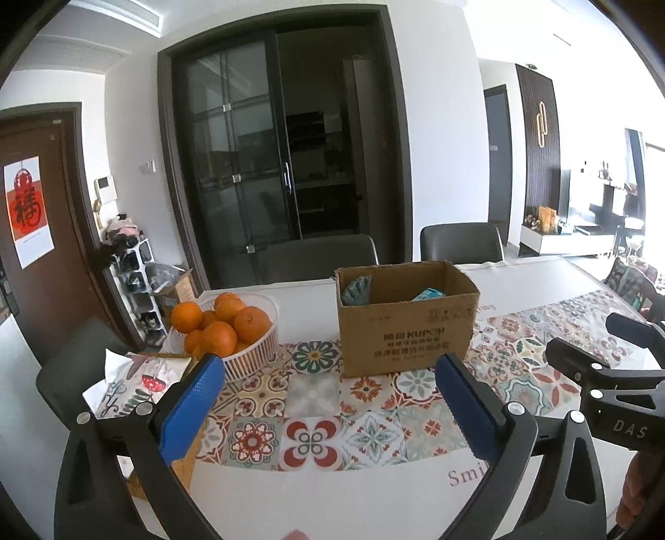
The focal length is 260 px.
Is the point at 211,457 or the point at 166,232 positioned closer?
the point at 211,457

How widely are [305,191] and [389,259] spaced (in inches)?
31.75

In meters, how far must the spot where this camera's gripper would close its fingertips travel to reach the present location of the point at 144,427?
0.096

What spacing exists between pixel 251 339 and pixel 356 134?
1.576m

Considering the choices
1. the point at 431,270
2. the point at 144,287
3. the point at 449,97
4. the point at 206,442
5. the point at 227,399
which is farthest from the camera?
the point at 144,287

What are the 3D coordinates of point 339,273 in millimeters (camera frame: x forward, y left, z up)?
(496, -19, 18)

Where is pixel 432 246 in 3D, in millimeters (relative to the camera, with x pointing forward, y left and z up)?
(841, -361, 126)

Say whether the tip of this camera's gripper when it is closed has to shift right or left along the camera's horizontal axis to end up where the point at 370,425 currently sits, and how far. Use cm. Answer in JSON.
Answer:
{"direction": "right", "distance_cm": 6.3}

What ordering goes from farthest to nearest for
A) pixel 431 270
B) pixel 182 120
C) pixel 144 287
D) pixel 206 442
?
1. pixel 144 287
2. pixel 182 120
3. pixel 431 270
4. pixel 206 442

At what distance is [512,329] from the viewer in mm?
477

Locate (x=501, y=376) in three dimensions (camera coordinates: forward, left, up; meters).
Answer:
(0.373, -0.319, -0.175)

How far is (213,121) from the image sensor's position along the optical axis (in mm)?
1316

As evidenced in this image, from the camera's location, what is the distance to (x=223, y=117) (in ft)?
4.293

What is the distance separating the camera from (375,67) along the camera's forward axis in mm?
1264

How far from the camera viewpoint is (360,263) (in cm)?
80.6

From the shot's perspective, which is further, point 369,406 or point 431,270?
point 431,270

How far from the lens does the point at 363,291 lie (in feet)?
1.564

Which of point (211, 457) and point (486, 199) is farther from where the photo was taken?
point (486, 199)

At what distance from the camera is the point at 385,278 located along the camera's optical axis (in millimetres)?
502

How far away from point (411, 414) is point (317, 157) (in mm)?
1665

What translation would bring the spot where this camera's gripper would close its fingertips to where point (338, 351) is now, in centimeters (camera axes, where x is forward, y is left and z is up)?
(38.1, -1.9, -10.6)

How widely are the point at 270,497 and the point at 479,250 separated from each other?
977 millimetres

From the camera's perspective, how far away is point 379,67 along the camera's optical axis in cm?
126.2

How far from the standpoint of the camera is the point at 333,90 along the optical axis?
1.362 metres

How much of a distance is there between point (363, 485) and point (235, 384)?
0.304m

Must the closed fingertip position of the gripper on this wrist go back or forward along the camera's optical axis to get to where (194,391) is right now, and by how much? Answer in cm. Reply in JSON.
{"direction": "back", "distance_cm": 4.8}

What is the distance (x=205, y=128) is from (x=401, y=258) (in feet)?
5.418
